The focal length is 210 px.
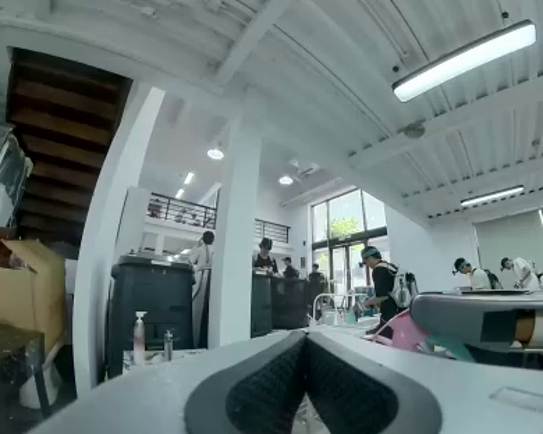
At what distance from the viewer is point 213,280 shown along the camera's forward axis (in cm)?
137.8

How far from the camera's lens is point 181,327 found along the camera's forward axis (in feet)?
4.304

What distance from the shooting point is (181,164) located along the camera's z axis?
6.451 meters

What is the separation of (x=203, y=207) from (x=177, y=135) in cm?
228.2

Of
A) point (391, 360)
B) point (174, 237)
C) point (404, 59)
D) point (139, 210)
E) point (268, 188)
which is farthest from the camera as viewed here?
point (268, 188)

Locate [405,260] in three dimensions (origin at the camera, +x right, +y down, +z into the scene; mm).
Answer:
(3582, 1154, 4858)

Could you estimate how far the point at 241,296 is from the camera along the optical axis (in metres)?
1.293

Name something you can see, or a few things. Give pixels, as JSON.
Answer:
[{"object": "pink spray bottle", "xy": [397, 331]}]

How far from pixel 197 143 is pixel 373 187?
16.306ft

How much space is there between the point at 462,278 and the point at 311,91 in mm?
5258

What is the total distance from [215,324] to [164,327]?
0.355m

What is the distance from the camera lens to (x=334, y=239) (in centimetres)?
629.9

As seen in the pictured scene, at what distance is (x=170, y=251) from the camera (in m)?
5.653

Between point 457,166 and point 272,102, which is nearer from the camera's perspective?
point 272,102

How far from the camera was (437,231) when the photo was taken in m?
4.356

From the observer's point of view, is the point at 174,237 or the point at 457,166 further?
the point at 174,237

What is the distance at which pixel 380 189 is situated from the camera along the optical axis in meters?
2.988

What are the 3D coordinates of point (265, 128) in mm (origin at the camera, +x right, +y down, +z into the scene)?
(-68, -812, 1877)
